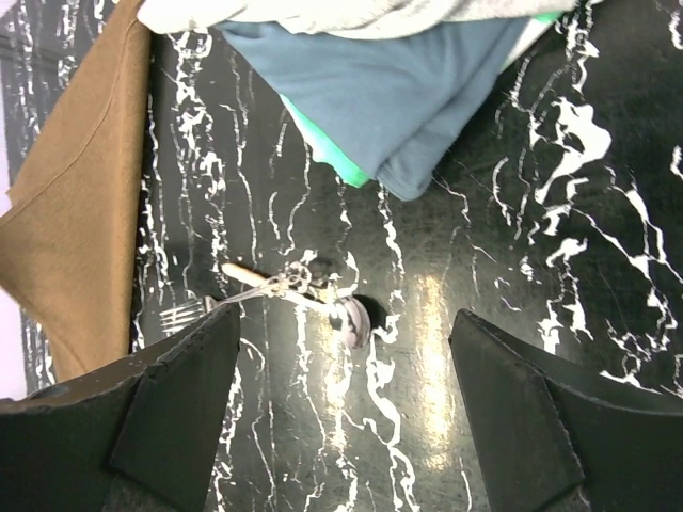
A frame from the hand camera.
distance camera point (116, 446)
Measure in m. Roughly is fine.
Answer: The depth is 0.07 m.
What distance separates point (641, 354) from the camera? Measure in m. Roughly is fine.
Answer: I'd estimate 0.22 m.
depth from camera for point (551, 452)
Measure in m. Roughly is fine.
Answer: 0.08 m from the camera.
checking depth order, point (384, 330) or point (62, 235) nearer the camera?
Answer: Point (384, 330) is nearer.
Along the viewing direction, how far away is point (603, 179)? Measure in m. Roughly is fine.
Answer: Close to 0.22 m.
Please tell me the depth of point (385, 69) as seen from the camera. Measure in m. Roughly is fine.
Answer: 0.25 m or so.
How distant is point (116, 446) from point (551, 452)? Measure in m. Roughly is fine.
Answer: Around 0.08 m.
